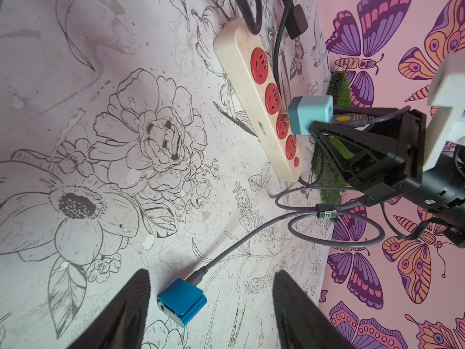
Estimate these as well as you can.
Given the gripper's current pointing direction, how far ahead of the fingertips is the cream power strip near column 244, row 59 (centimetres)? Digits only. 17.5
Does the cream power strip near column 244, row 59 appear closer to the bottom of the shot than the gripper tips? no
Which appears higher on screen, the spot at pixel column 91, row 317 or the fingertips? the fingertips
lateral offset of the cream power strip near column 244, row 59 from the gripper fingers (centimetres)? 3.2 to the right
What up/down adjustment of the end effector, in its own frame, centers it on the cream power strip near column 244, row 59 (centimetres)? 8.5 up
